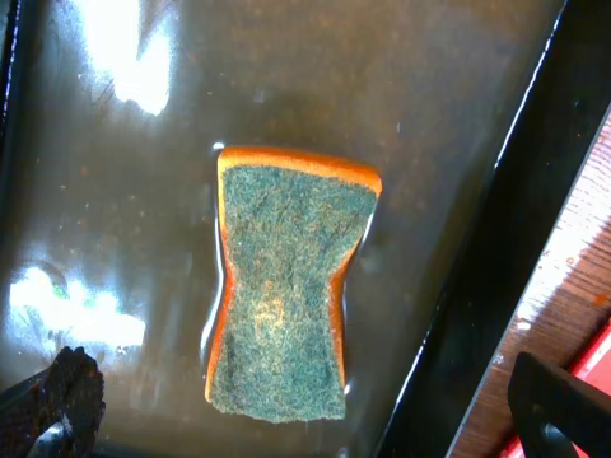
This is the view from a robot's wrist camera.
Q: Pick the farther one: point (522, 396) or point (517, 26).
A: Point (517, 26)
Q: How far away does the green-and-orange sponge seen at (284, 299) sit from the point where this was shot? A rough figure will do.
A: 0.14 meters
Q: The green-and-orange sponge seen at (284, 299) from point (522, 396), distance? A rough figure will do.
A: 0.07 meters
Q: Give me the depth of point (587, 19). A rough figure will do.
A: 0.13 meters
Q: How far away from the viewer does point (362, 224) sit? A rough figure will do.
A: 0.13 meters
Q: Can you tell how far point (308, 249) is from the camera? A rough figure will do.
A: 0.13 meters
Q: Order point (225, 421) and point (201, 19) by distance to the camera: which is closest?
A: Point (201, 19)
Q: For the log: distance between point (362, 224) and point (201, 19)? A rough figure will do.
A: 0.09 meters
